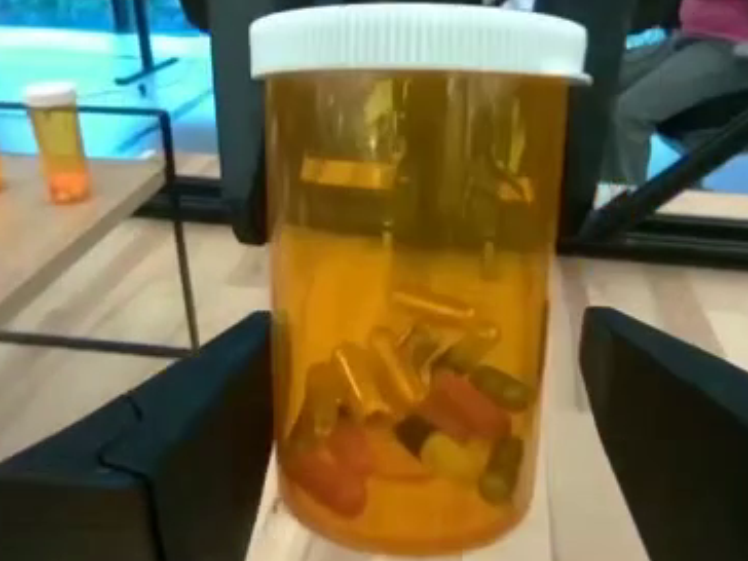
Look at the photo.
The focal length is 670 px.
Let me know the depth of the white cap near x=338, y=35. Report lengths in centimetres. 7.9cm
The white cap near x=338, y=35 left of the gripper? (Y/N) Y
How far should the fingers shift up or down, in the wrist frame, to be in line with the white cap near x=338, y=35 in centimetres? Up by 4.9cm
